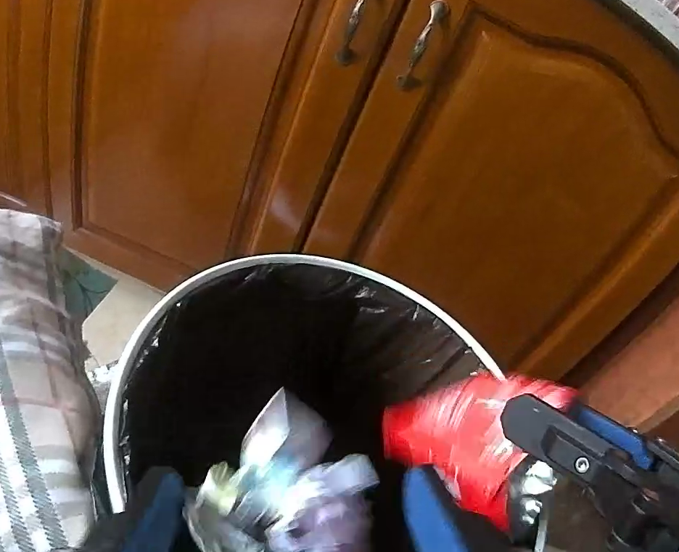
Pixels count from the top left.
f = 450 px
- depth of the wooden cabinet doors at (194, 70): 500 mm.
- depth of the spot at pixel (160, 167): 600 mm.
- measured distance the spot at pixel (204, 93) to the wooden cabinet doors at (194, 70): 33 mm.
